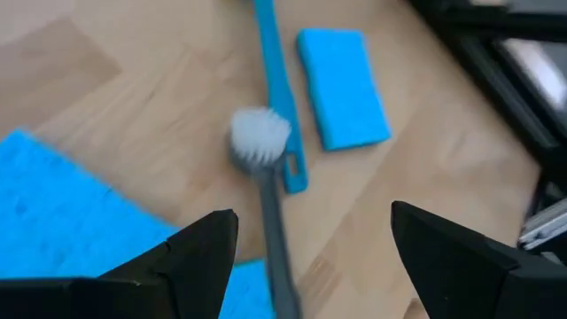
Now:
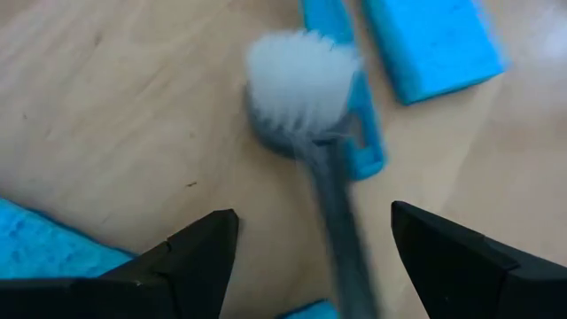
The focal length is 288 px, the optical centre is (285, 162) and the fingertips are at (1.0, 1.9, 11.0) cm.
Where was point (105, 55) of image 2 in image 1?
[154, 105]
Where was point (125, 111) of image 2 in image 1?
[159, 138]
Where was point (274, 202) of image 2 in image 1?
[237, 200]
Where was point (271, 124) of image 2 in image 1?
[240, 156]
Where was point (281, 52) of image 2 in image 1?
[249, 121]
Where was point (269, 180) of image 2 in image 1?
[236, 187]
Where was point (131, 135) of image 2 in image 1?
[161, 152]
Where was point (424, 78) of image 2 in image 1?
[337, 137]
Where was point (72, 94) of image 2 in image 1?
[132, 126]
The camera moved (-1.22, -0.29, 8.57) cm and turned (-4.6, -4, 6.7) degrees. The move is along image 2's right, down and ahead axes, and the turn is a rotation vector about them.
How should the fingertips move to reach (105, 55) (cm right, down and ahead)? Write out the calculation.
Match in image 1: (154, 105)
Lens distortion: small
Without the rotation = (154, 105) rotated by (4.6, 4, -6.7) degrees = (169, 97)
Parallax in x = 169 − 105 = 64 px
Pixels from centre = 169 − 285 = -116 px
Depth = (focal length × move right − pixels from centre × move ahead) / parallax = (288 × (-1.22) − (-116) × 8.57) / 64 = (-351.36 − (-994.12)) / 64 = 642.76 / 64 = 10.0 cm
Right of the camera = (x − centre x) × depth / focal length = (105 − 285) × 10.0 / 288 = -6.2 cm
Down from the camera = (y − centre y) × depth / focal length = (55 − 162) × 10.0 / 288 = -3.7 cm
From the fingertips = (right, down, depth) − fingertips = (-6.2, -3.7, 10.0) − (1.0, 1.9, 11.0) = (-7.2, -5.6, -1.0) cm
Would the fingertips close on that exact spot? no
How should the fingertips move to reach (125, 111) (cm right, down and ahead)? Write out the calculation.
Match in image 1: (159, 138)
Lens distortion: small
Without the rotation = (159, 138) rotated by (4.6, 4, -6.7) degrees = (178, 129)
Parallax in x = 178 − 125 = 53 px
Pixels from centre = 178 − 285 = -107 px
Depth = (focal length × move right − pixels from centre × move ahead) / parallax = (288 × (-1.22) − (-107) × 8.57) / 53 = (-351.36 − (-916.99)) / 53 = 565.63 / 53 = 10.7 cm
Right of the camera = (x − centre x) × depth / focal length = (125 − 285) × 10.7 / 288 = -5.9 cm
Down from the camera = (y − centre y) × depth / focal length = (111 − 162) × 10.7 / 288 = -1.9 cm
From the fingertips = (right, down, depth) − fingertips = (-5.9, -1.9, 10.7) − (1.0, 1.9, 11.0) = (-6.9, -3.8, -0.3) cm
Would the fingertips close on that exact spot? no
